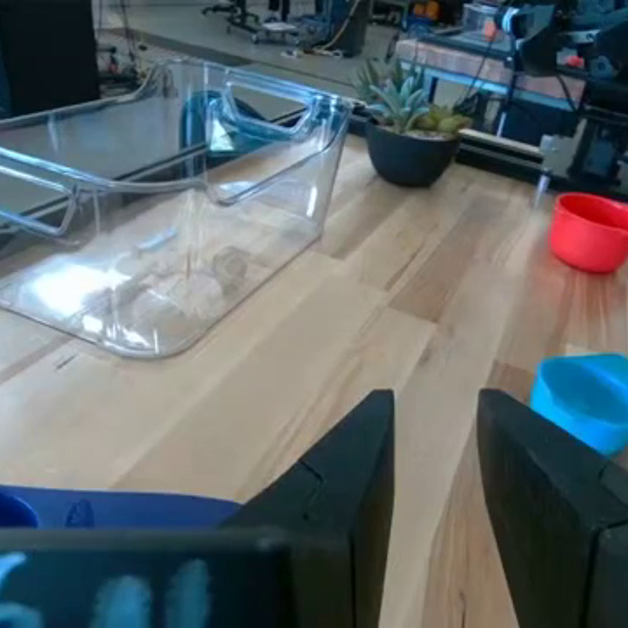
Compared with the fingertips, the basket seen at column 129, row 203 sits off to the side by 0.129 m to the left.
According to the wrist camera, the basket seen at column 129, row 203 sits relative to the claw's center line at 0.018 m up.
Measured along the approach axis, the fingertips are short of the basket seen at column 129, row 203 by 0.161 m.
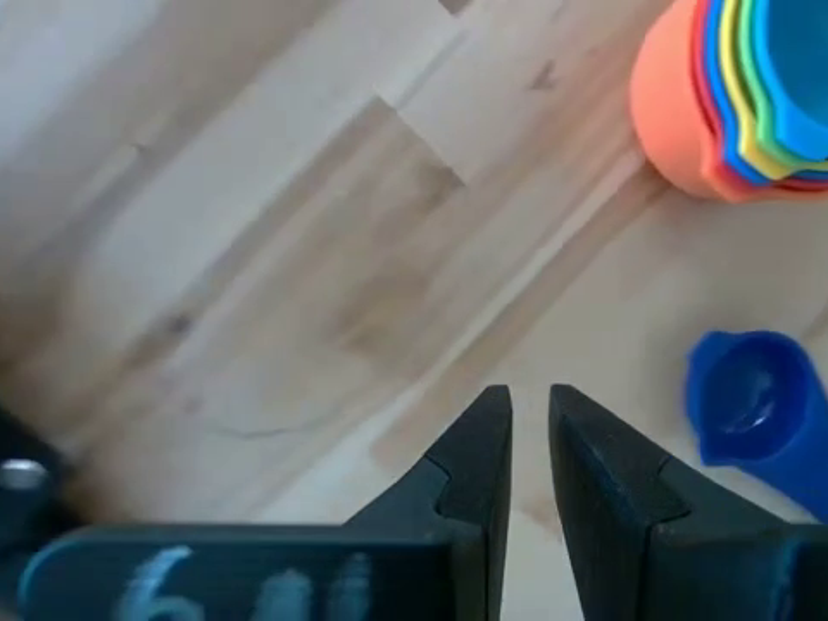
Compared with the fingertips, the blue cup seen at column 761, row 414 sits off to the side by 0.103 m to the right.
According to the wrist camera, the blue cup seen at column 761, row 414 sits relative to the claw's center line at 0.061 m down.
Measured along the approach axis, the fingertips are short of the blue cup seen at column 761, row 414 by 0.104 m.
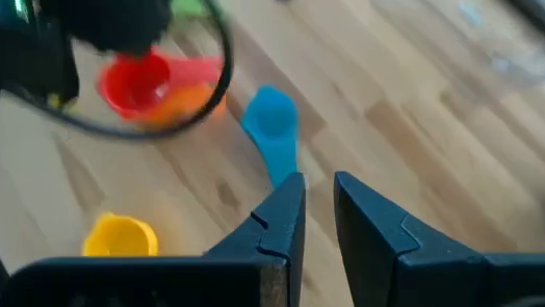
Compared with the fingertips, the yellow cup seen at column 121, row 237 sits off to the side by 0.205 m to the left.
According to the wrist camera, the yellow cup seen at column 121, row 237 sits relative to the claw's center line at 0.197 m down.
Measured along the approach axis, the fingertips are short of the yellow cup seen at column 121, row 237 by 0.220 m.
